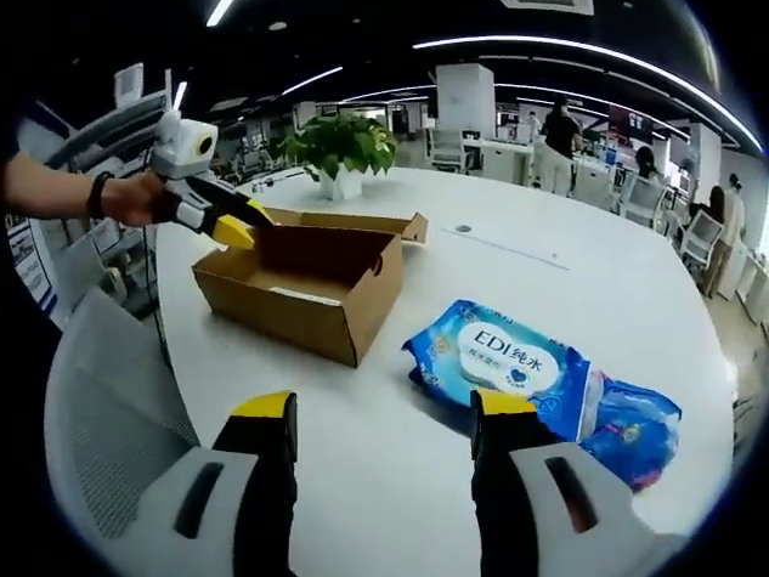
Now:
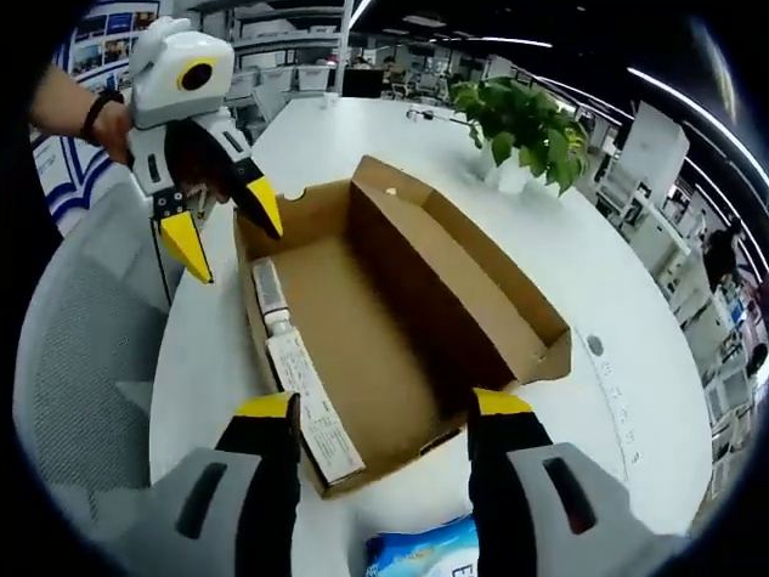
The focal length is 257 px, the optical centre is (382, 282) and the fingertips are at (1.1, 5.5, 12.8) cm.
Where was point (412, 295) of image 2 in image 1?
[328, 256]
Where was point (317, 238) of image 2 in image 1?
[251, 273]
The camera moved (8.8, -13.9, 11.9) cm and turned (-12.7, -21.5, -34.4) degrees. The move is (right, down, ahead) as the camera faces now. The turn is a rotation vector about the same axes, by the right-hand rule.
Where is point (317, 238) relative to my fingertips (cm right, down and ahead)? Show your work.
Match in image 1: (251, 273)
Lens distortion: too large to triangulate
Estimated depth ~ 34.4 cm
Right of the camera ~ -9.0 cm
Down from the camera ~ -6.1 cm
From the fingertips = (right, down, depth) - fingertips = (-9.0, -6.1, 34.4) - (1.1, 5.5, 12.8) = (-10.1, -11.6, 21.6) cm
Between the fingers? no
